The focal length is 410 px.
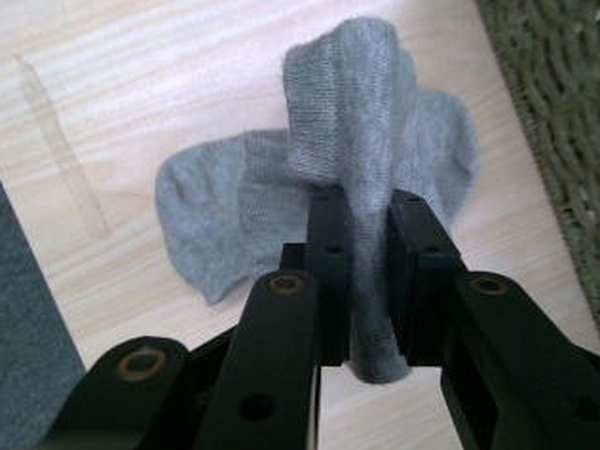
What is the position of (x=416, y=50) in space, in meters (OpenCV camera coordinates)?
(0.056, -0.083, 0.191)

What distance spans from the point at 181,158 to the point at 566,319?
7.93 inches

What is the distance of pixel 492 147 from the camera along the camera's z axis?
19.2cm

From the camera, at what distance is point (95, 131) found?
200 mm

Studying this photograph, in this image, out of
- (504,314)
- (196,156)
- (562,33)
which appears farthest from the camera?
(196,156)

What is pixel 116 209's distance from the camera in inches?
7.92

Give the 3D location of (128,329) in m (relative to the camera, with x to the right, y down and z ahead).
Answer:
(-0.081, 0.050, 0.204)

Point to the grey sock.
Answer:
[350,158]

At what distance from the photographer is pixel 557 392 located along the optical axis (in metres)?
0.046

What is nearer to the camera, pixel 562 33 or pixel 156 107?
pixel 562 33

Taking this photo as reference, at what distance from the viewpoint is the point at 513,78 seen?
0.182 m

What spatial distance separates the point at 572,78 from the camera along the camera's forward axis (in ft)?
0.483

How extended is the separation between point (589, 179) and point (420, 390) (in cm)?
12.3

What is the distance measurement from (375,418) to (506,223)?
11.6 cm

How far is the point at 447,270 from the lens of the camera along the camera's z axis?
7.3 cm

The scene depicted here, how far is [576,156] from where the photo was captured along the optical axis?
0.161 metres

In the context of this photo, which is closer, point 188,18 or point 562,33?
point 562,33

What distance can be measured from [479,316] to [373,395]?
15.5 cm
